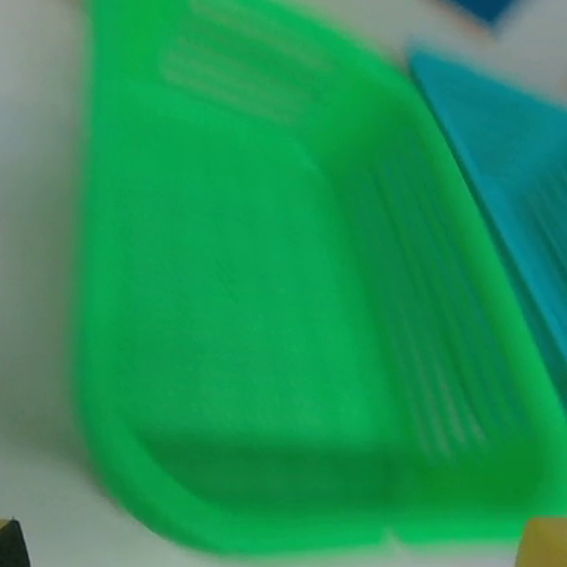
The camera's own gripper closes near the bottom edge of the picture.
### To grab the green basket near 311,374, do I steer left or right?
right

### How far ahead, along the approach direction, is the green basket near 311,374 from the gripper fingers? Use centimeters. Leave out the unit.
24.7

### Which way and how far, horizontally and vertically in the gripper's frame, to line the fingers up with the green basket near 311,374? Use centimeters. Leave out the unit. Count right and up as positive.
2.8, -11.1

